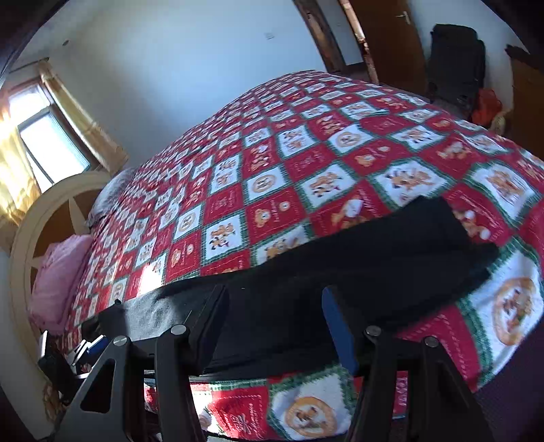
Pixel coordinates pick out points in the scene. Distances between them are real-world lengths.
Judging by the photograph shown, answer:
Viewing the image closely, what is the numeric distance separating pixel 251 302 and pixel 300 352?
8.0cm

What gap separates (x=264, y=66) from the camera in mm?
1712

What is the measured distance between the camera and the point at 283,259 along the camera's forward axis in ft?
0.761

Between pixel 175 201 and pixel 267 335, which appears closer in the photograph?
pixel 267 335

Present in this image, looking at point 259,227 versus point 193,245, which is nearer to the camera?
point 259,227

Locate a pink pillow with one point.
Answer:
[57,278]

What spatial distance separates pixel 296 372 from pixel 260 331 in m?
0.059

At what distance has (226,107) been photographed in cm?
116.9

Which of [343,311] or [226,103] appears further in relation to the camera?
[226,103]

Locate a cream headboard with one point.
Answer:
[27,245]

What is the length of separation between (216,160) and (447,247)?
1.944ft

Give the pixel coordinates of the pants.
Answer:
(357, 258)

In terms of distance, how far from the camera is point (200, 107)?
1.924 m

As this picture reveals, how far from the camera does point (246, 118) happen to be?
2.480ft

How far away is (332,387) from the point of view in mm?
131

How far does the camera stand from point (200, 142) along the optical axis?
2.818 feet

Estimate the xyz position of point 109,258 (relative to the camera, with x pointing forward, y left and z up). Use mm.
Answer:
(586, 596, -89)

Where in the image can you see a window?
(44, 146)

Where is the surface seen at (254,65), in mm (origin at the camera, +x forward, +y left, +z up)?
(1685, 209, 1797)

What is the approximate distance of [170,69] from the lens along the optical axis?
1.505 meters

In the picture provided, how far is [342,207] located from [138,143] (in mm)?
2698
